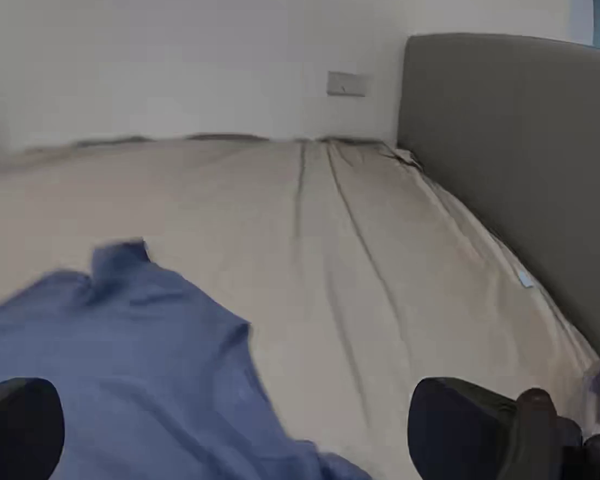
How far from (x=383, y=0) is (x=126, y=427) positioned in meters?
1.578

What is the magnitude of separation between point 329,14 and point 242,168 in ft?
2.520

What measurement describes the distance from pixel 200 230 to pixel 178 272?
0.530ft

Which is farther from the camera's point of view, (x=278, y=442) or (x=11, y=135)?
(x=11, y=135)

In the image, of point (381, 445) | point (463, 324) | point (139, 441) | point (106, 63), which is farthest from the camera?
point (106, 63)

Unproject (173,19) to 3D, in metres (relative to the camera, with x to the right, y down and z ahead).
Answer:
(-0.473, -0.918, 0.992)

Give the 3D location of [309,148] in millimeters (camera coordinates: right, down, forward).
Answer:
(51, -394, 1315)

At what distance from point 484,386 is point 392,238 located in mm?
401

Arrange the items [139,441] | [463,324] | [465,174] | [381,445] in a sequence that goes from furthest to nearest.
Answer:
[465,174], [463,324], [381,445], [139,441]

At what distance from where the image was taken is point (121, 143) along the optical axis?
124.6 cm

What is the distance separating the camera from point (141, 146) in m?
1.276

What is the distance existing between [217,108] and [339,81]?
1.797ft

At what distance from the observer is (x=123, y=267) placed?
537 mm

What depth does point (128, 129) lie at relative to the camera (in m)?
1.213

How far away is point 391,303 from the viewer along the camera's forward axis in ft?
1.761

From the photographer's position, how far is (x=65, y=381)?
1.042ft

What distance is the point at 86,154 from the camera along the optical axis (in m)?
1.172

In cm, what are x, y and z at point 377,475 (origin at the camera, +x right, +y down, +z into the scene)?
(10.4, 26.7, 28.9)

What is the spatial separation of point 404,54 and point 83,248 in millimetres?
1390

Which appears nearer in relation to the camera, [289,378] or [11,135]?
[289,378]

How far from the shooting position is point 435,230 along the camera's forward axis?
77.3 centimetres

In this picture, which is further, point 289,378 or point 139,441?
point 289,378

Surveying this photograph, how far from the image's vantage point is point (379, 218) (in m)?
0.806
